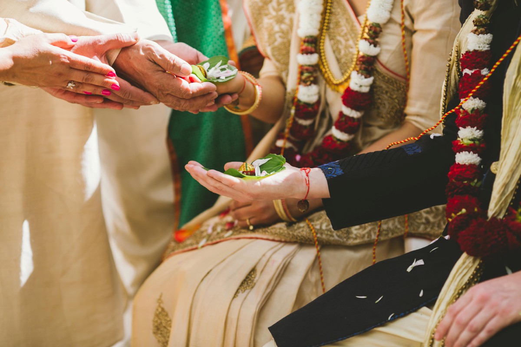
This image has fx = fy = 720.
How do the red string bracelet at (304, 201) and the gold bracelet at (257, 96) compare, which is closer to the camera? Return JSON. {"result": "red string bracelet"}
Not the length, the width: how wide is the gold bracelet at (257, 96) in centimeters? Return JSON. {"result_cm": 6.4}
How far is the red string bracelet at (304, 201) away from the gold bracelet at (257, 96) in centimeters? Return JSON. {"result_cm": 29.9}
